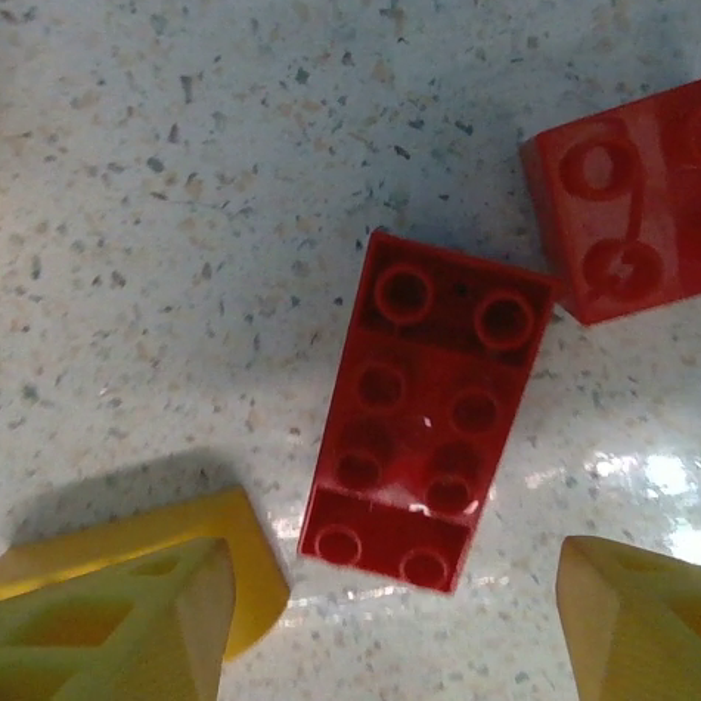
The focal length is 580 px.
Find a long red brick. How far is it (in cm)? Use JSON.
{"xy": [428, 421], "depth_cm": 10.0}
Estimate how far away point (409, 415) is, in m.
0.100
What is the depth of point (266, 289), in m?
0.116
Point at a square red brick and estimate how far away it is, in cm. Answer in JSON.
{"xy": [657, 192], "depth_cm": 8.5}
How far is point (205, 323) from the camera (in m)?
0.119
